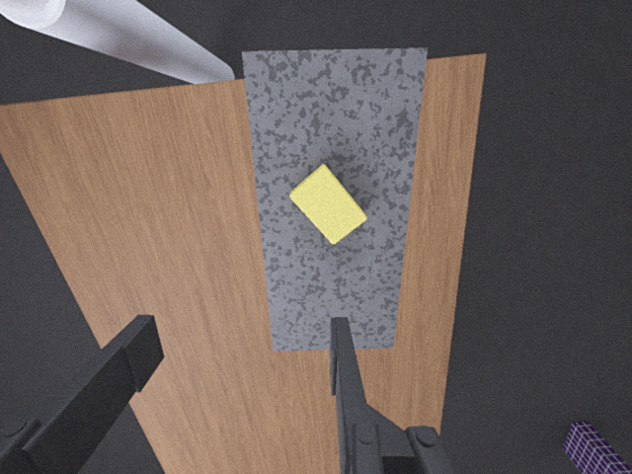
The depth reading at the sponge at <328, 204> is 36.6 centimeters.
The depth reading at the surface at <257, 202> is 39.5 centimeters.
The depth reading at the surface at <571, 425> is 162.3 centimeters.
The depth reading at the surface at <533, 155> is 102.4 centimeters.
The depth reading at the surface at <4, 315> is 125.8 centimeters.
